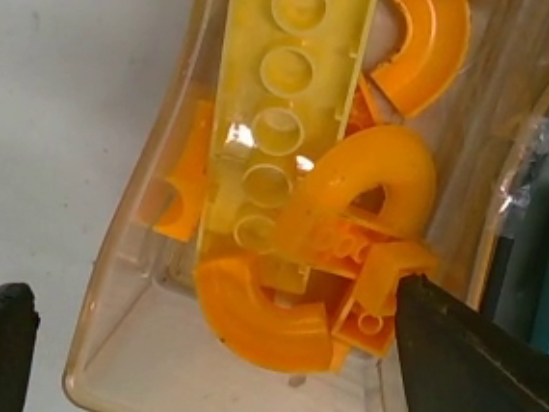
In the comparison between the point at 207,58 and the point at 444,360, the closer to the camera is the point at 444,360.
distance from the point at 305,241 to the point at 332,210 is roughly 10 mm
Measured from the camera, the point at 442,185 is 204 mm away.
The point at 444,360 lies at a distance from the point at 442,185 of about 94 mm.
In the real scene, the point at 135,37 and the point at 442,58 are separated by 83 mm, point to point.
